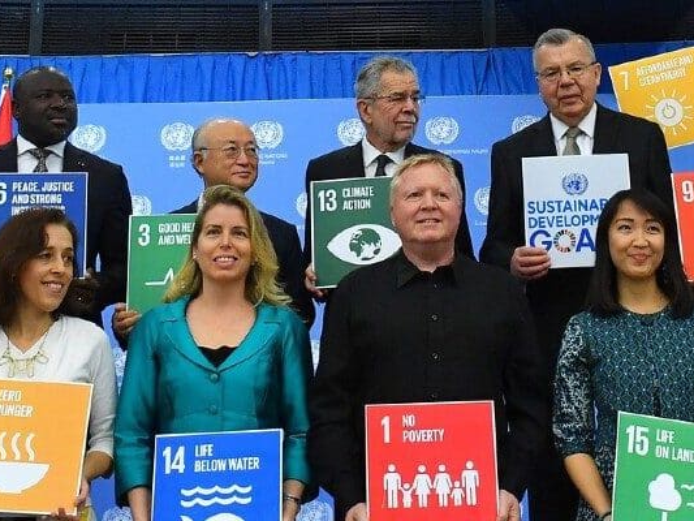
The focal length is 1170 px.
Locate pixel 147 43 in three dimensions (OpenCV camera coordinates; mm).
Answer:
(-1408, -1545, 8525)

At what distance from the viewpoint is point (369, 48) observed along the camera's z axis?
8.45m

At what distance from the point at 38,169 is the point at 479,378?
193cm

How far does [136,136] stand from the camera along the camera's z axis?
25.0ft

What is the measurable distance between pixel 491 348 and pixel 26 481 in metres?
1.13

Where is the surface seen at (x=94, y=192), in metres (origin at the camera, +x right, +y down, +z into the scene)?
(-0.84, -0.23, 4.00)

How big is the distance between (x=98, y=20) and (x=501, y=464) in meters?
6.52

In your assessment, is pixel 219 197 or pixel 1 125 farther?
pixel 1 125

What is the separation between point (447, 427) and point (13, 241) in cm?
134

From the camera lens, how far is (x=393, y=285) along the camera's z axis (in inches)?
119

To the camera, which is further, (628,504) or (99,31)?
(99,31)

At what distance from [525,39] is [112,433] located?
231 inches

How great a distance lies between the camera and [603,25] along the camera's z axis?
8.10 meters

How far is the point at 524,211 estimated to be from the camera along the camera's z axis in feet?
11.3

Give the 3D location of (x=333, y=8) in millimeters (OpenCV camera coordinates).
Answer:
(-89, -1828, 8552)

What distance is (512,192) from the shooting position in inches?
142

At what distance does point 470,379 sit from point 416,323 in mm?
198

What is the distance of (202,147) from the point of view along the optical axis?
431 cm

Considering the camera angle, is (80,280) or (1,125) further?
(1,125)

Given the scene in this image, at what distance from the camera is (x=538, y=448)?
9.36ft

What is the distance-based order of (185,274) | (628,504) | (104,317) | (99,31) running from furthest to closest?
1. (99,31)
2. (104,317)
3. (185,274)
4. (628,504)

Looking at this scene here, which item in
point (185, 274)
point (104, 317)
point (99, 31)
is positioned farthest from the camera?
point (99, 31)

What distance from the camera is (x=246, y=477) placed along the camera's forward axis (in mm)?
2633
